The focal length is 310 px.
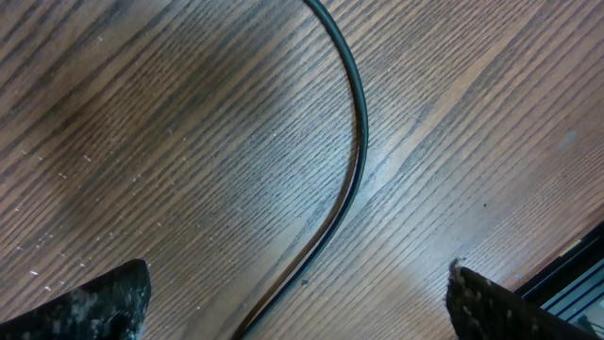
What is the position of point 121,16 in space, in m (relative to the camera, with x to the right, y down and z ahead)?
(-0.066, -0.056, 0.110)

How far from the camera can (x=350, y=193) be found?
0.555 ft

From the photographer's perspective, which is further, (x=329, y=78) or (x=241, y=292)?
(x=241, y=292)

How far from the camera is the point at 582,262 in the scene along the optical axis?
24.5 cm

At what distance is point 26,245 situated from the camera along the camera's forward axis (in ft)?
0.444

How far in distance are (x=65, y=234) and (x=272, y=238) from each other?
0.097 m

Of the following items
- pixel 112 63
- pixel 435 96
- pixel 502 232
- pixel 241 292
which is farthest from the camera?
pixel 502 232

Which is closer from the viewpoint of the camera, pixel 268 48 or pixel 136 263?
pixel 136 263

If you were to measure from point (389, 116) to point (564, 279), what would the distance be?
222mm

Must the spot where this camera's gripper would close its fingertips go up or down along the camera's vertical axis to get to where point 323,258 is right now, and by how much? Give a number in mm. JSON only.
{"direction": "down", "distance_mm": 20}

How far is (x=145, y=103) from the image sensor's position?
12.5 cm

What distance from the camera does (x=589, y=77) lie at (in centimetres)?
18.2

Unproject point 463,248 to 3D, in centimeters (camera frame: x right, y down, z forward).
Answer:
(11.5, 5.6, 21.8)

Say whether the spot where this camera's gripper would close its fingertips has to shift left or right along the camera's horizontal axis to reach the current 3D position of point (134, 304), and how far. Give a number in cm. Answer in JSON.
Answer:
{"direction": "left", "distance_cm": 4.7}

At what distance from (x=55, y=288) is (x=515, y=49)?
0.863 ft

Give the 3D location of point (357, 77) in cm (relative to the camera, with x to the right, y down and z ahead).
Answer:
(2.5, -4.2, 14.0)

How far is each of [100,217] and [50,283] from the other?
4.4 centimetres

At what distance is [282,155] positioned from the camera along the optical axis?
0.494 ft

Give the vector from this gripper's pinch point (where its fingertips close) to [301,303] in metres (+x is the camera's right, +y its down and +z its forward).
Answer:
(0.000, 0.052, 0.102)

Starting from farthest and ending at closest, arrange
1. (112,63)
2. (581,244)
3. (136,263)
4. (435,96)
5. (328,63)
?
(581,244) > (435,96) > (328,63) > (112,63) > (136,263)

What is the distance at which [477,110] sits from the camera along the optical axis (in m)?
0.170

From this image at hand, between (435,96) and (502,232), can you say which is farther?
(502,232)

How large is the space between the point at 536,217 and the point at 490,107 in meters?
0.112

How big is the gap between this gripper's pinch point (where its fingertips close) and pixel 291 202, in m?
0.070

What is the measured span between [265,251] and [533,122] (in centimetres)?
17.9

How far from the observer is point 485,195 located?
0.201m

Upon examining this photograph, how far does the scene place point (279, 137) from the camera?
0.146 m
